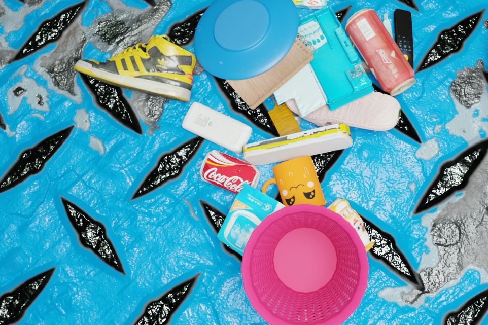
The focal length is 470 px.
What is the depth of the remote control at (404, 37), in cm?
95.9
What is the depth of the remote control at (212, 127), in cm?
93.4
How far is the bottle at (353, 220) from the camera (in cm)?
87.4
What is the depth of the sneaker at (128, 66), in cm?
93.0
